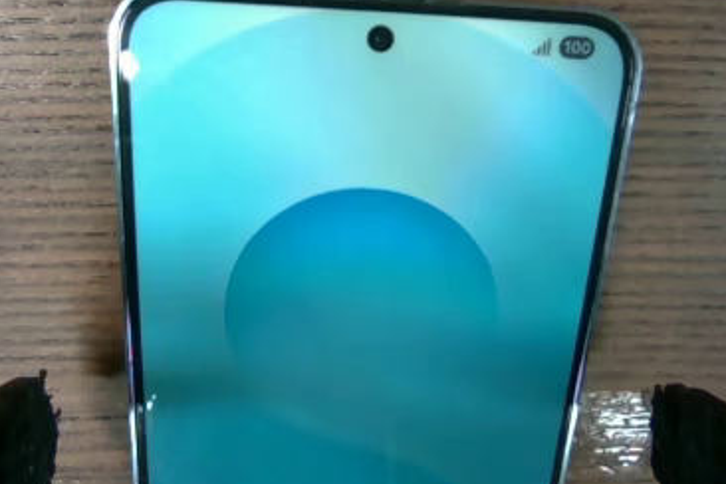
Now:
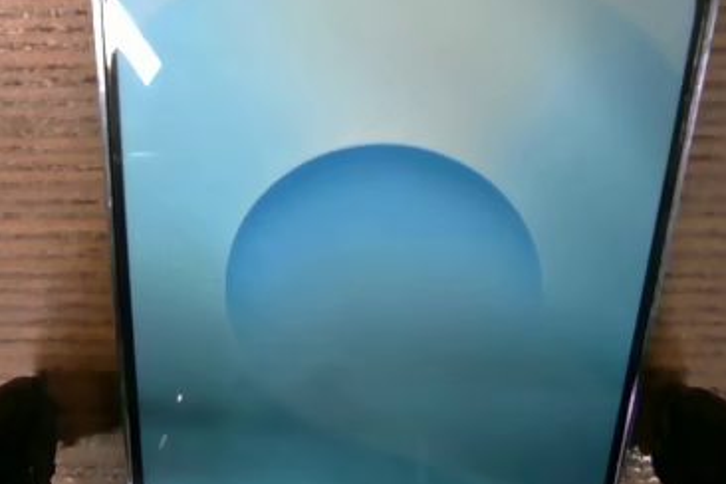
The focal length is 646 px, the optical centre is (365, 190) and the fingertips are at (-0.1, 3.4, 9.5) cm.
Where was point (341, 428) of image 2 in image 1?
[326, 430]
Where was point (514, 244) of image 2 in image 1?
[476, 275]
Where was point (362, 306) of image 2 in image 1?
[345, 325]
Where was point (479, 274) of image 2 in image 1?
[444, 300]
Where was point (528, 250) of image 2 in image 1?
[487, 278]
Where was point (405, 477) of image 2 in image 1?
[375, 469]
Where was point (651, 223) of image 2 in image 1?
[589, 252]
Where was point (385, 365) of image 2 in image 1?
[365, 376]
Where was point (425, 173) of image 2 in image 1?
[400, 213]
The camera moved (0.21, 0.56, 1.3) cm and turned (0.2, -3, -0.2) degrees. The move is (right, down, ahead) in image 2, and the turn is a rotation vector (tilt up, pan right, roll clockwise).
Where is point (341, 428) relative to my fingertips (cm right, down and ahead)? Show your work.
Match in image 1: (326, 430)
Lens distortion: small
With the camera's turn undone = (326, 430) rotated by (-0.2, 3, 0.2) degrees = (359, 432)
Disparity in x = 359 - 341 = 18 px
Pixels from centre = 359 - 365 = -6 px
Depth = (focal length · move right - pixels from centre · move ahead) / disparity = (646 · 0.21 - (-6) · 1.3) / 18 = (135.66 - (-7.8)) / 18 = 143.46 / 18 = 8.0 cm
Right of the camera = (x - centre x) · depth / focal length = (341 - 365) · 8.0 / 646 = -0.3 cm
Down from the camera = (y - centre y) · depth / focal length = (428 - 190) · 8.0 / 646 = 2.9 cm
From the fingertips = (right, down, depth) - fingertips = (-0.3, 2.9, 8.0) - (-0.1, 3.4, 9.5) = (-0.2, -0.5, -1.5) cm
Between the fingers? maybe
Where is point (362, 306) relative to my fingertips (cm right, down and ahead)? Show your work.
Match in image 1: (345, 325)
Lens distortion: small
With the camera's turn undone = (345, 325) rotated by (-0.2, 3, 0.2) degrees = (378, 327)
Disparity in y = 327 - 306 = 21 px
Pixels from centre = 327 - 190 = 137 px
Depth = (focal length · move down - pixels from centre · move ahead) / disparity = (646 · 0.56 - 137 · 1.3) / 21 = (361.76 - 178.1) / 21 = 183.66 / 21 = 8.7 cm
Right of the camera = (x - centre x) · depth / focal length = (362 - 365) · 8.7 / 646 = 0.0 cm
Down from the camera = (y - centre y) · depth / focal length = (306 - 190) · 8.7 / 646 = 1.6 cm
From the fingertips = (right, down, depth) - fingertips = (0.0, 1.6, 8.7) - (-0.1, 3.4, 9.5) = (0.1, -1.8, -0.8) cm
Between the fingers? no
